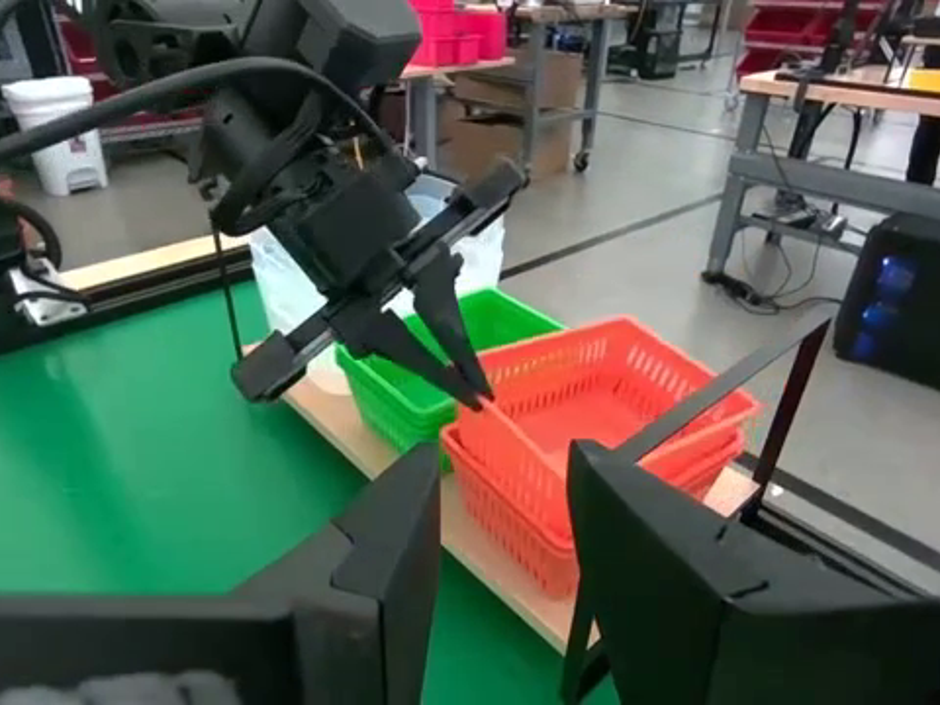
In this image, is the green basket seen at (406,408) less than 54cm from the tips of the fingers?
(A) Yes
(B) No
(A) Yes
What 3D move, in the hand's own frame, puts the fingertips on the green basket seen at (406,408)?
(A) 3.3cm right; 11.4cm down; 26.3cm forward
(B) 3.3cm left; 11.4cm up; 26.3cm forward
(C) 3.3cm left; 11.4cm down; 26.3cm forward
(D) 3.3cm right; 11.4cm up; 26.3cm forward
(C) 3.3cm left; 11.4cm down; 26.3cm forward
